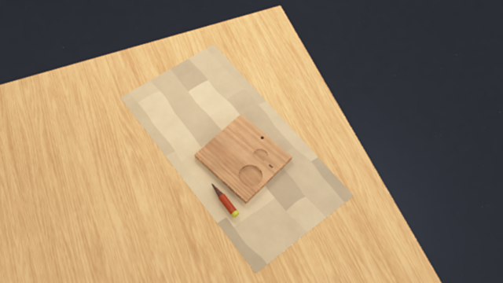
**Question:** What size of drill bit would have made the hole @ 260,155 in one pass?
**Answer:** About 1.3 inches.

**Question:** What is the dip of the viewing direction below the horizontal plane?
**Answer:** About 62°.

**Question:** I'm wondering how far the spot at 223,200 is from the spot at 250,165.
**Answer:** About 4.0 inches.

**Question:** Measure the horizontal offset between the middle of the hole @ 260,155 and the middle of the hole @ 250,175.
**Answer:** About 2.1 inches.

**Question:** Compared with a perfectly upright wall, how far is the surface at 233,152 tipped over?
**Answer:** About 90°.

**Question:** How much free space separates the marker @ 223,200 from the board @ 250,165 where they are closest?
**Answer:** About 0.7 inches.

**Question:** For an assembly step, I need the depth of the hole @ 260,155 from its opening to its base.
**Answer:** About 0.2 inches.

